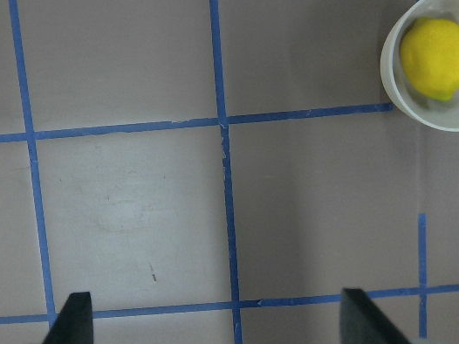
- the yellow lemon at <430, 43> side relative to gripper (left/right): right
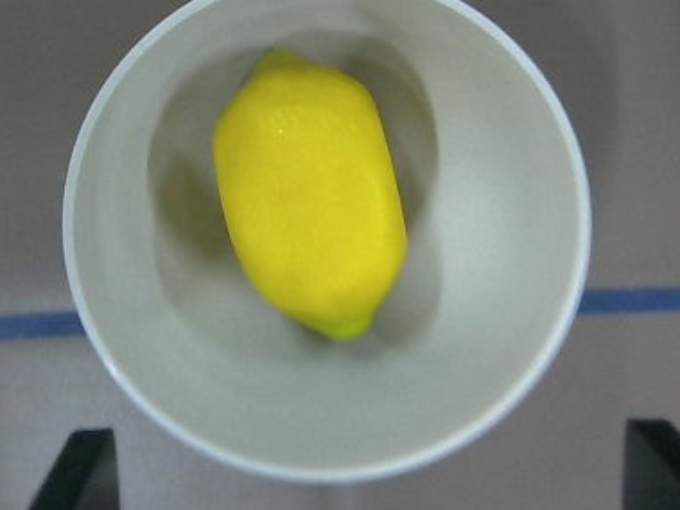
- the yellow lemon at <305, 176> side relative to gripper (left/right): left
